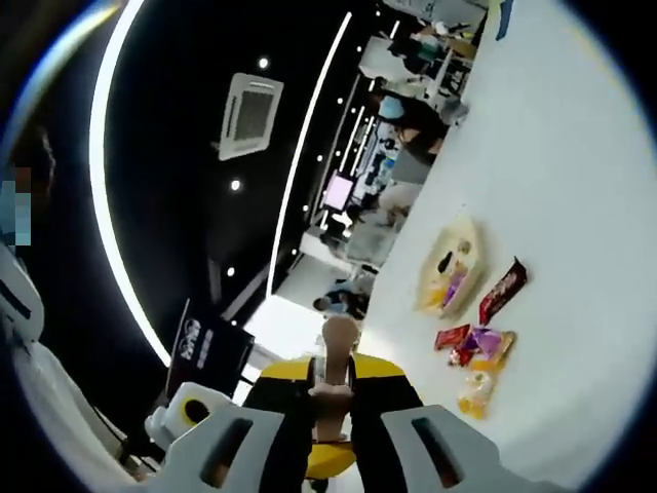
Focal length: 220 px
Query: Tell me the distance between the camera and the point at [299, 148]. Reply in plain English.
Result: The depth at the point at [299, 148] is 357.0cm.
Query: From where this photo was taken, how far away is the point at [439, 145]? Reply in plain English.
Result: The range from the camera to the point at [439, 145] is 85.2cm.
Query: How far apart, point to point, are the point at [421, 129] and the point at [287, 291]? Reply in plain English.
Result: The real-world distance between the point at [421, 129] and the point at [287, 291] is approximately 511.0cm.
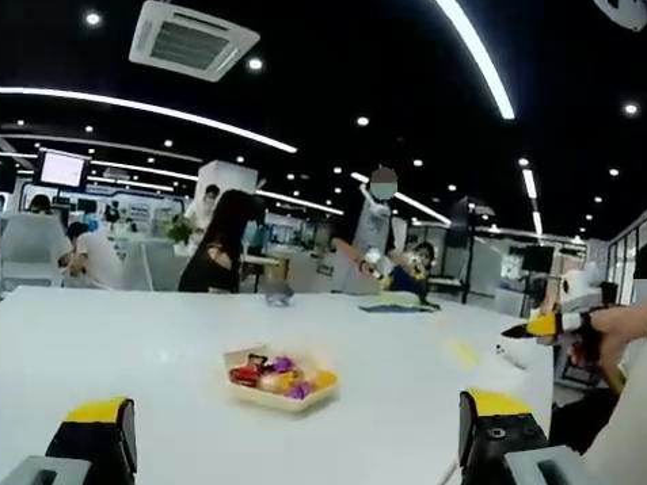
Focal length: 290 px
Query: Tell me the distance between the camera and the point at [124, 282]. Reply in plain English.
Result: The depth at the point at [124, 282] is 145.4cm.
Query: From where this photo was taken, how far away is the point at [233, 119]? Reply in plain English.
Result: The range from the camera to the point at [233, 119] is 379.9cm.
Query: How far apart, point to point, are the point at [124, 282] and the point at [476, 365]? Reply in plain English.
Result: The real-world distance between the point at [124, 282] and the point at [476, 365] is approximately 183.9cm.
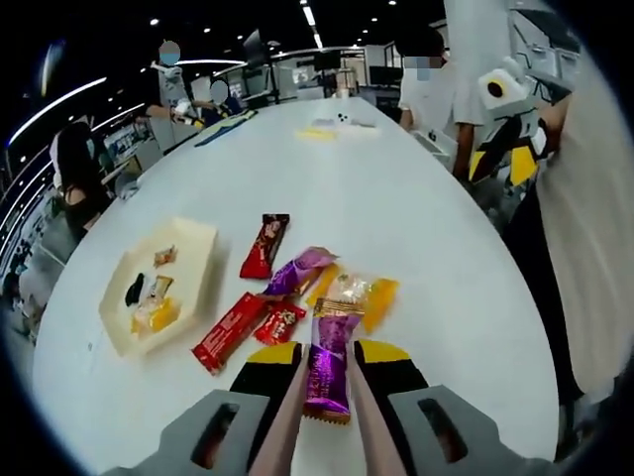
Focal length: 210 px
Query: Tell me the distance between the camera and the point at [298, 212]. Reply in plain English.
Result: The depth at the point at [298, 212] is 28.8cm.
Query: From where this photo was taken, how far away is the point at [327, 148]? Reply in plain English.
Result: The range from the camera to the point at [327, 148] is 46.7cm.
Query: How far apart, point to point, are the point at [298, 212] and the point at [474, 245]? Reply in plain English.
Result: The real-world distance between the point at [298, 212] and the point at [474, 245] is approximately 23.8cm.
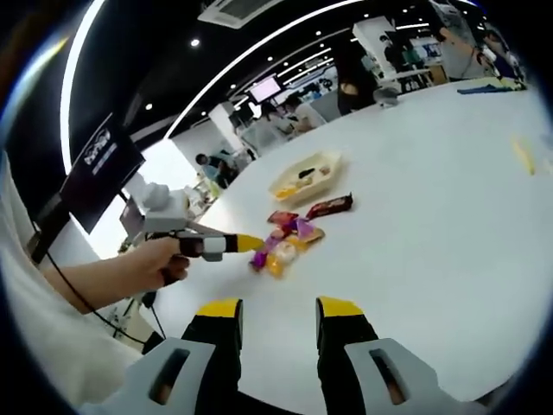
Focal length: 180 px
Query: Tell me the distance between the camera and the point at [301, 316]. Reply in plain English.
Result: The depth at the point at [301, 316] is 19.2cm.
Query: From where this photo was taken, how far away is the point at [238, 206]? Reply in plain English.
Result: The range from the camera to the point at [238, 206] is 65.3cm.
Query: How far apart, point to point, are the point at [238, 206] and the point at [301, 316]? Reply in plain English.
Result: The real-world distance between the point at [238, 206] and the point at [301, 316] is approximately 51.5cm.
